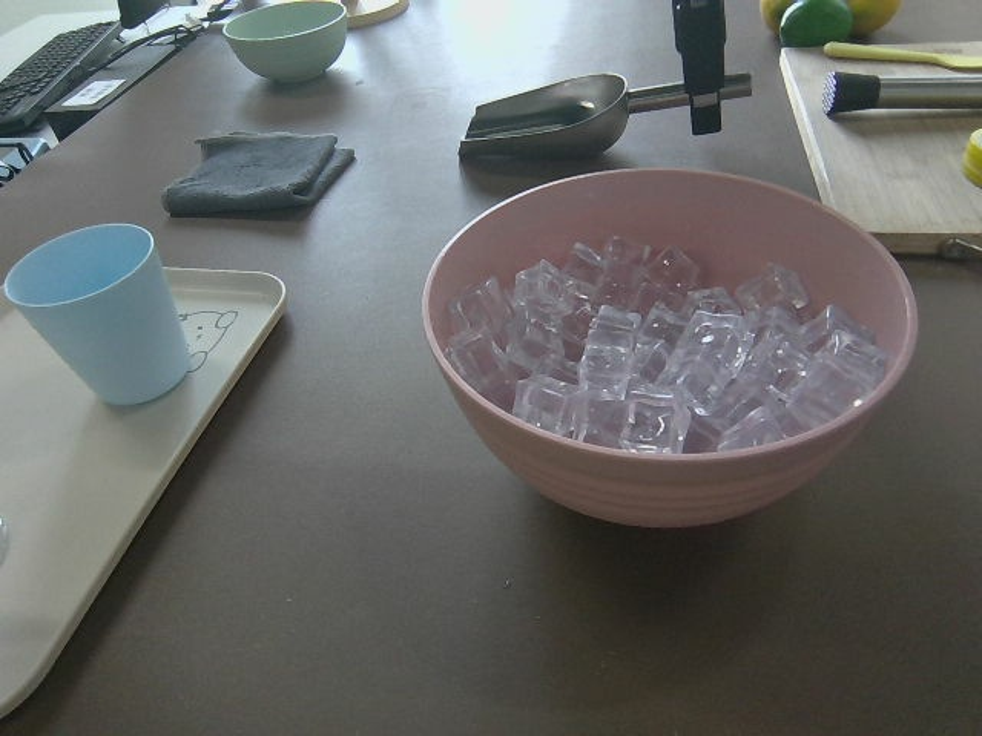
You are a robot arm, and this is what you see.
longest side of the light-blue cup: 10.2 cm
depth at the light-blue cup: 36.4 cm
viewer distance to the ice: 30.9 cm
